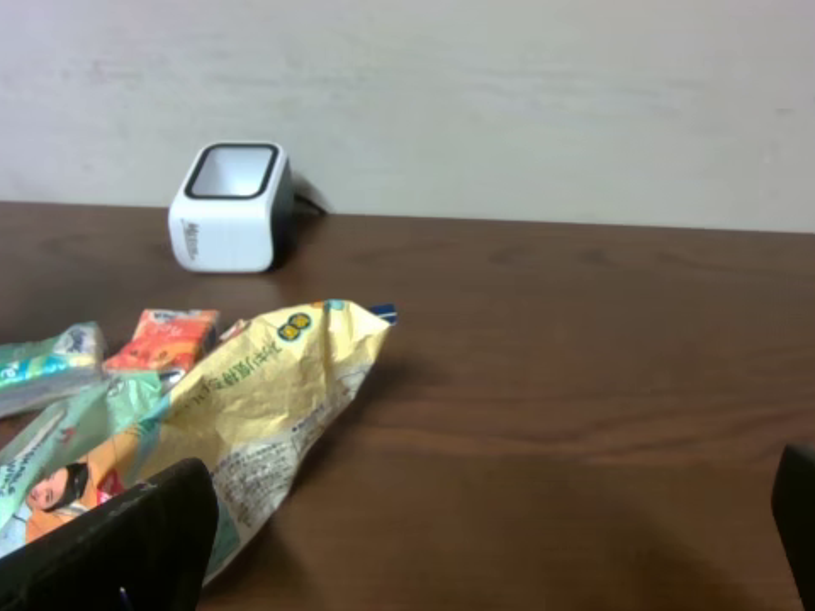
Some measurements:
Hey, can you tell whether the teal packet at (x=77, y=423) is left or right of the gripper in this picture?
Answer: left
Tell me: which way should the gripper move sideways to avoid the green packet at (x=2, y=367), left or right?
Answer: right
